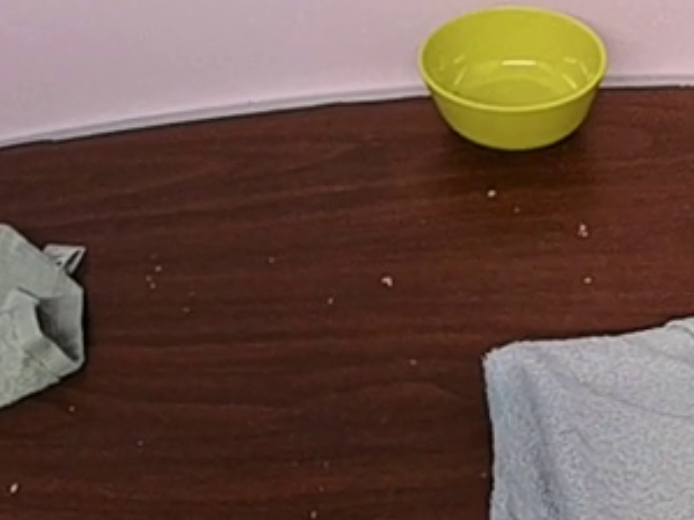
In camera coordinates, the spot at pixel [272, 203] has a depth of 48 cm.
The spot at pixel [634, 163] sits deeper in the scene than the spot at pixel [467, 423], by 10 cm.
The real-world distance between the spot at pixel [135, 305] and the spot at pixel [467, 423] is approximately 20 cm.
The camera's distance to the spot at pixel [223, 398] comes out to 39 cm.
